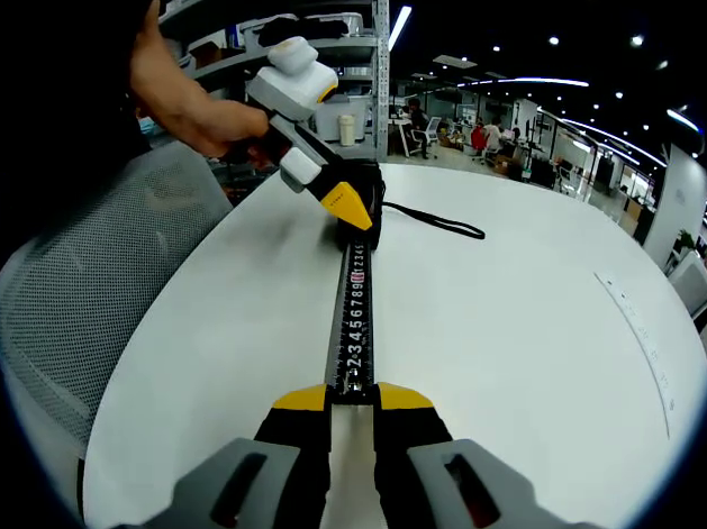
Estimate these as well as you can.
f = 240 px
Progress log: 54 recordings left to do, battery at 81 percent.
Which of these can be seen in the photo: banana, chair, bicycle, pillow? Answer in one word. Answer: chair
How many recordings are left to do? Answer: 54 recordings
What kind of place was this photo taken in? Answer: an open-plan office
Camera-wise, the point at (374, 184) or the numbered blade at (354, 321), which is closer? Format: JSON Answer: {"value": "numbered blade"}
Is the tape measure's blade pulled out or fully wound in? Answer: pulled out
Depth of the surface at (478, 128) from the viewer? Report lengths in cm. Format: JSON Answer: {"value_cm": 385.1}
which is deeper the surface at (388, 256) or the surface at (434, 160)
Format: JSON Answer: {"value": "surface at (434, 160)"}
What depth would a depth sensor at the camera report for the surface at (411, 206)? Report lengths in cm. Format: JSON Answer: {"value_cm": 35.6}
